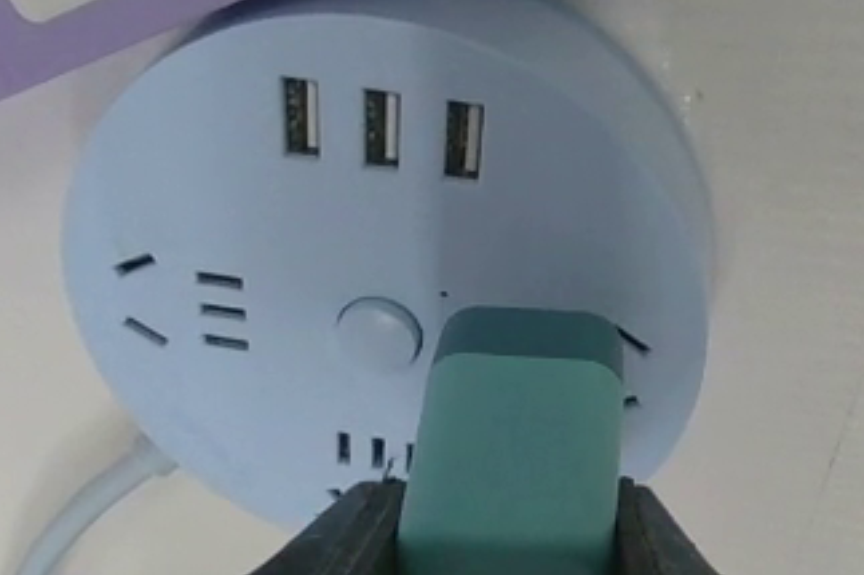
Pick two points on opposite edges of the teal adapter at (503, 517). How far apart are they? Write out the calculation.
Actual size ~ 2.5 cm
Endpoints: (404, 510), (614, 526)
Size in the image = sqrt((614 - 404)**2 + (526 - 510)**2) = 211 px
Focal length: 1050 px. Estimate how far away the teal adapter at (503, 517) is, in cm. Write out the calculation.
Depth = focal length * actual size / size in the image = 1050 * 2.5 / 211 = 12.4 cm
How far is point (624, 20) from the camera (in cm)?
16.5
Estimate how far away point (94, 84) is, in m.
0.183
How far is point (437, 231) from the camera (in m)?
0.160
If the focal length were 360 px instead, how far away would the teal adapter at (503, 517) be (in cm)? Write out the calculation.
Depth = focal length * actual size / size in the image = 360 * 2.5 / 211 = 4.3 cm
